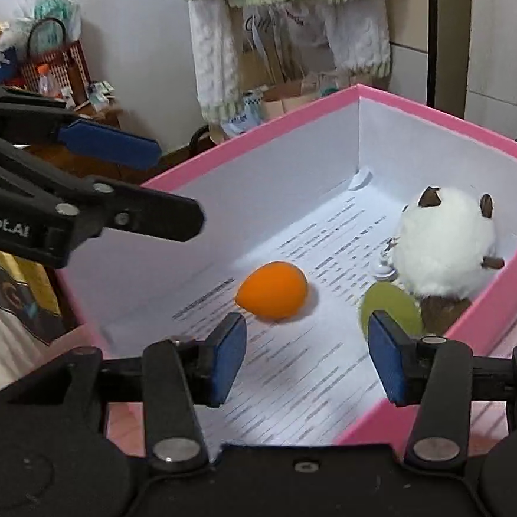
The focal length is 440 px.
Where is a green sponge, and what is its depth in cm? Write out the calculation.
Pixel: (386, 297)
Opposite edges: (360, 309), (419, 309)
Size in pixels = 419 - 360 = 59 px
Actual size ≈ 4.0 cm
Depth = focal length × actual size / size in pixels = 440 × 4.0 / 59 = 29.8 cm
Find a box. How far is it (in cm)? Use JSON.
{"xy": [314, 188], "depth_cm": 39.7}
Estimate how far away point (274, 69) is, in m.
1.562
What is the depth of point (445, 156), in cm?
33.8
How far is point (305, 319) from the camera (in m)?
0.318
